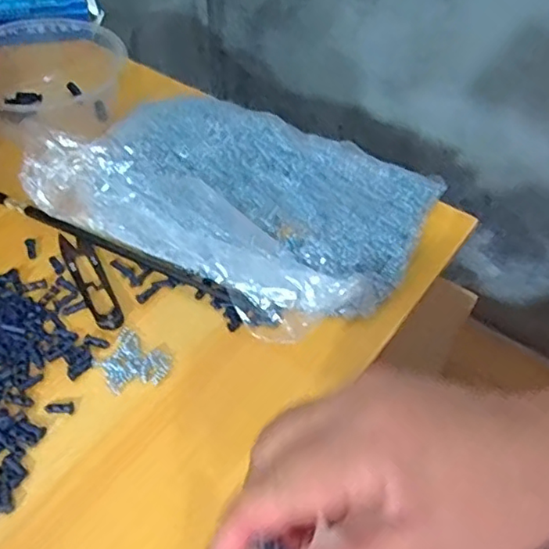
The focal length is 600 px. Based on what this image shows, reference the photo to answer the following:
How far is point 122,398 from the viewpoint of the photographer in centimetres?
34.6

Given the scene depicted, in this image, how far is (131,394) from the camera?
348mm

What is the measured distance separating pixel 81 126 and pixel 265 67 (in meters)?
0.457

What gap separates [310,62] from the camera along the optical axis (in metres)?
0.860

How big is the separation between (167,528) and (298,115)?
72.9cm

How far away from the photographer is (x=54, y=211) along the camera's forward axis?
40.6 cm

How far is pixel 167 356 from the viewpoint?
0.365 metres

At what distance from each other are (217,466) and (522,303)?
0.700 metres

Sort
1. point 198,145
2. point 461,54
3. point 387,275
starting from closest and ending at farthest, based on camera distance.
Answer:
point 387,275 → point 198,145 → point 461,54

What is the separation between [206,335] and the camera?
380 mm

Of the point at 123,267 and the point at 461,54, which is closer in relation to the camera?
the point at 123,267

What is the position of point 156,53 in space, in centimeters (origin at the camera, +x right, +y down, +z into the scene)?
(-16.2, -30.2, 82.4)

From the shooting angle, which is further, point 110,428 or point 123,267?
point 123,267

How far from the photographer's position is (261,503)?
19.3cm

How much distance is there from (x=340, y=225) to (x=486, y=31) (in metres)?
0.414

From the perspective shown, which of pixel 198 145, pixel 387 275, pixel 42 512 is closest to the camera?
pixel 42 512

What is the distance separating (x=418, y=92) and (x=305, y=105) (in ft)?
0.602

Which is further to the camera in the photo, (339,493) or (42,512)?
(42,512)

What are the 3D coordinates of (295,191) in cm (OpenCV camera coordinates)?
(1.5, -6.2, 44.9)

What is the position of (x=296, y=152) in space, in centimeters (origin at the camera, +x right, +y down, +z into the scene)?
(1.7, -9.3, 46.2)

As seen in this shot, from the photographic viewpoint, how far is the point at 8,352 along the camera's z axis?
357 millimetres

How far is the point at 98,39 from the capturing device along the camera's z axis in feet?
1.963

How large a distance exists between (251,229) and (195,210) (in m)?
0.041
